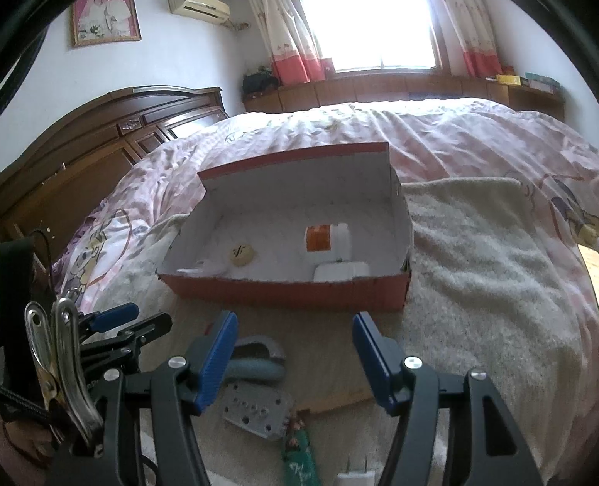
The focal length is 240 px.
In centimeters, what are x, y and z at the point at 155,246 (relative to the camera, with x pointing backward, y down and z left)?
(-37.6, 0.3, 26.3)

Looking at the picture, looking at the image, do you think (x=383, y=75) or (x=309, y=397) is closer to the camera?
(x=309, y=397)

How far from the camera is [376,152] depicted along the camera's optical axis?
25.0 cm

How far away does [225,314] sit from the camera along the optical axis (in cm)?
10.7

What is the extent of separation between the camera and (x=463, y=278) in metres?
0.192

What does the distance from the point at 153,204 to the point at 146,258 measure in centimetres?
31.0

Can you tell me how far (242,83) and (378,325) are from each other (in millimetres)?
2751

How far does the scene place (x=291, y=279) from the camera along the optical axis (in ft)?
0.821

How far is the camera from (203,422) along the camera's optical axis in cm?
15.6

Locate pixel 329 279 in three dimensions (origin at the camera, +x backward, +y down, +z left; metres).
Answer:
(-0.216, 0.033, -0.028)

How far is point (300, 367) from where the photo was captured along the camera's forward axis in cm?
18.1

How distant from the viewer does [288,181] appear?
12.34 inches

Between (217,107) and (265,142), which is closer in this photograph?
(265,142)

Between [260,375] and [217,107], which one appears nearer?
[260,375]

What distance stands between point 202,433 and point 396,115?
675mm

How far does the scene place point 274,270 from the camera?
26.6cm

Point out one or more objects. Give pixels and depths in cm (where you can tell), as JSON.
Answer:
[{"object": "red cardboard box", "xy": [287, 294], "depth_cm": 20.3}, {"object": "grey perforated metal plate", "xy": [256, 413], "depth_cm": 14.8}, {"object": "pink printed quilt", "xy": [437, 130], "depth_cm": 40.3}, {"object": "green patterned strip", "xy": [298, 461]}, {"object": "white plug", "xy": [355, 482]}]

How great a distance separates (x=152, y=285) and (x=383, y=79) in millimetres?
2402
